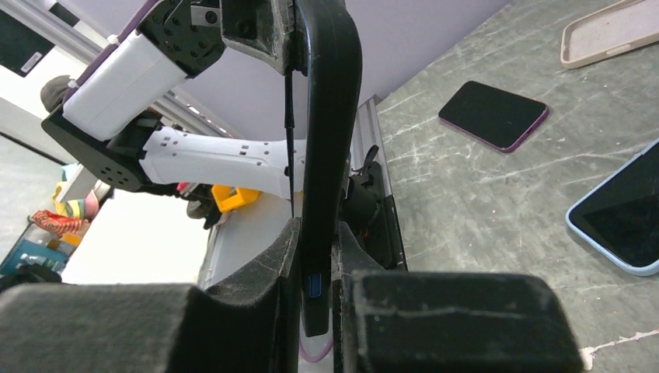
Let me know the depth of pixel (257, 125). Looks like 73.5cm.
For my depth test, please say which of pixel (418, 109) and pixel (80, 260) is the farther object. Pixel (80, 260) is farther.
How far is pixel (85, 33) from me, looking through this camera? Somewhere near 63.2cm.
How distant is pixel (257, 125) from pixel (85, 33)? I get 35.8cm.
